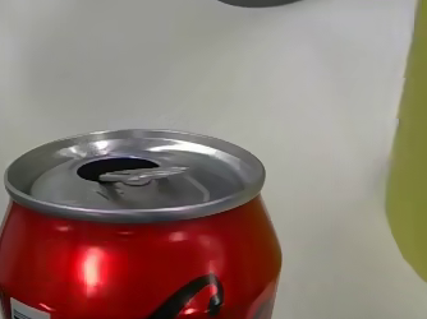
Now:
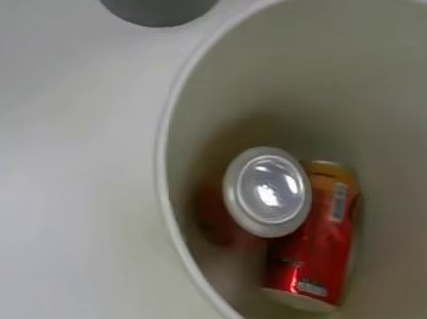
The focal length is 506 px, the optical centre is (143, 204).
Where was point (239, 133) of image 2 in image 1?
out of view
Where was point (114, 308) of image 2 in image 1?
out of view
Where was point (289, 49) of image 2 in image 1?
out of view
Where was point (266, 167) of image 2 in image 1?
out of view
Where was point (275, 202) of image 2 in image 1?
out of view
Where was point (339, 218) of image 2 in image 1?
out of view
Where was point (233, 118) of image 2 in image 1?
out of view
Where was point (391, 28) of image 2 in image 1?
out of view
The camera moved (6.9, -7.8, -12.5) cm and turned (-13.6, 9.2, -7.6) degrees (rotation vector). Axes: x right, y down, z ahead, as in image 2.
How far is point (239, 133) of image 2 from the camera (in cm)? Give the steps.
Match in image 1: out of view, so can't triangulate
Depth by eye ≈ 40.0 cm
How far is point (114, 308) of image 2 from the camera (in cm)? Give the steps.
Match in image 1: out of view, so can't triangulate
Depth by eye ≈ 46.8 cm
